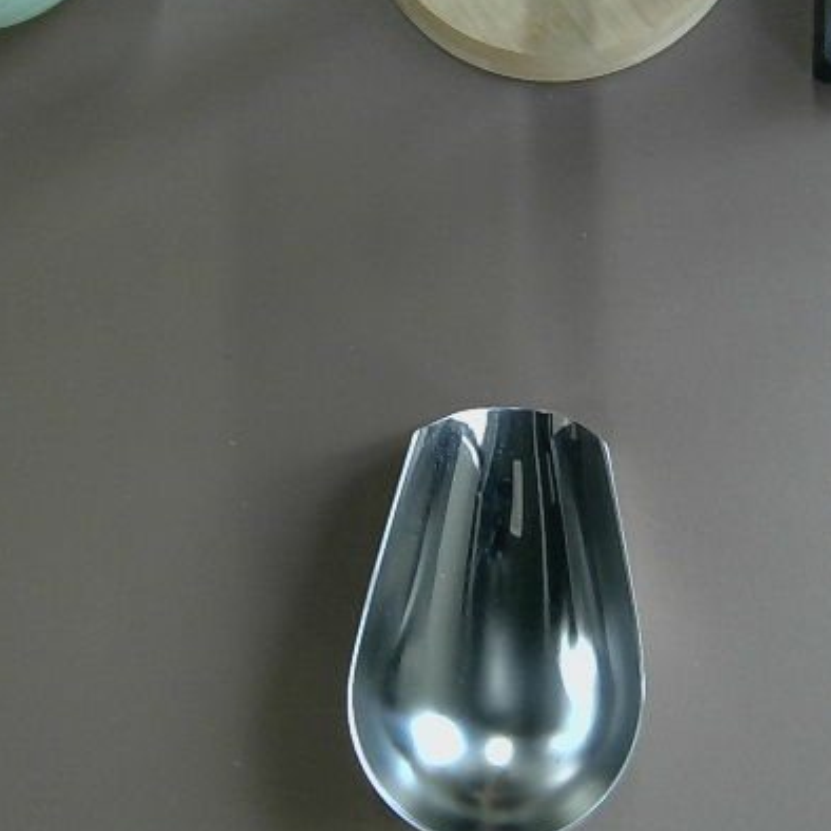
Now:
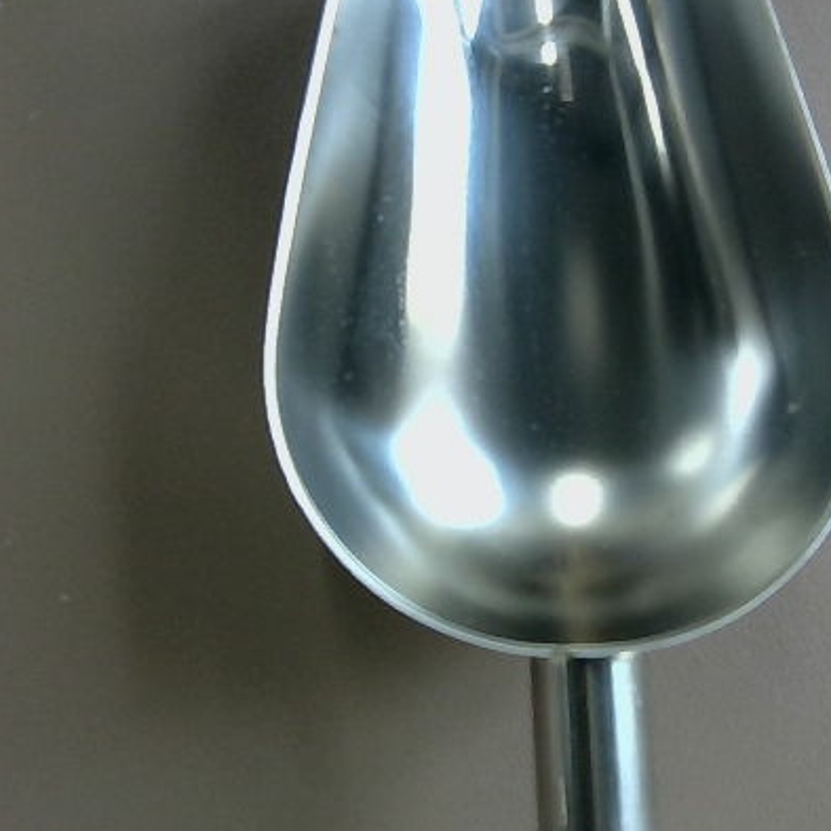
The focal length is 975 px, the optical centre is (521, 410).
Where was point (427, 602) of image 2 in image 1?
[412, 809]
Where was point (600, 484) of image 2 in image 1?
[511, 745]
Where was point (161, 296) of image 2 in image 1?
[301, 605]
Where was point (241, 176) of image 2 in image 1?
[349, 544]
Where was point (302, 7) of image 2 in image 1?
[389, 455]
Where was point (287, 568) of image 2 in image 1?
[353, 760]
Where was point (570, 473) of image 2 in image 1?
[497, 737]
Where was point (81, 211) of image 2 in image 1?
[264, 557]
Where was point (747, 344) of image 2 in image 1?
[601, 675]
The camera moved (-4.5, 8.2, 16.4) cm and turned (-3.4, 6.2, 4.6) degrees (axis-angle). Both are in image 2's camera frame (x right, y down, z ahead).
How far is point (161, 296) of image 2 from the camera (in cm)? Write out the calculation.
Same point in image 1: (301, 605)
Lens distortion: small
With the camera's turn undone = (301, 605) rotated by (3.4, -6.2, -4.6) degrees = (205, 572)
Disparity in y = 572 − 296 = 276 px
Pixels from centre = 572 − 410 = 162 px
Depth = (focal length × move down − pixels from centre × move ahead) / disparity = (975 × 8.2 − 162 × 16.4) / 276 = (7995 − 2656.8) / 276 = 5338.2 / 276 = 19.3 cm
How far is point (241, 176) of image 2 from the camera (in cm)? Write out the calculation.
Same point in image 1: (349, 544)
Lens distortion: small
With the camera's turn undone = (349, 544) rotated by (3.4, -6.2, -4.6) degrees = (249, 506)
Disparity in y = 506 − 176 = 330 px
Pixels from centre = 506 − 410 = 96 px
Depth = (focal length × move down − pixels from centre × move ahead) / disparity = (975 × 8.2 − 96 × 16.4) / 330 = (7995 − 1574.4) / 330 = 6420.6 / 330 = 19.5 cm
